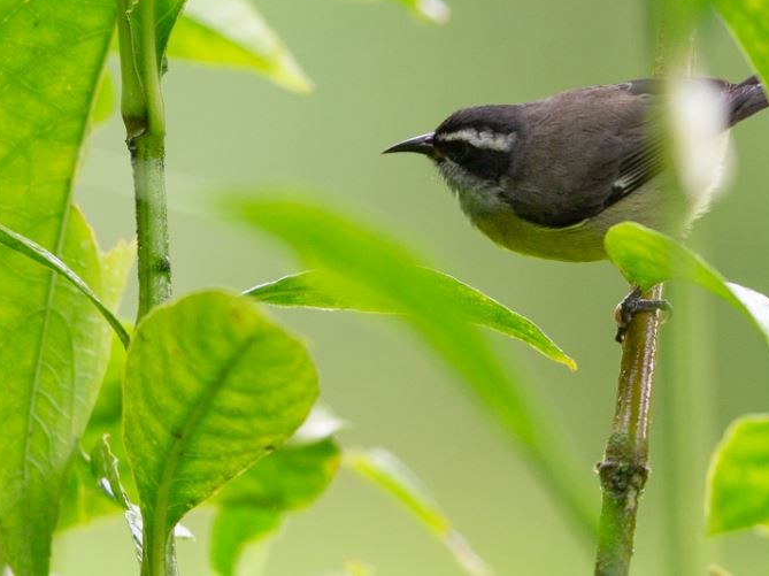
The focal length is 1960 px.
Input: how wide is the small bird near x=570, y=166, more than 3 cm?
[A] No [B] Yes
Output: B
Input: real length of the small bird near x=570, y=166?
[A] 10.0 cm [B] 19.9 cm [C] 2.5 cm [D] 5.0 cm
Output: A
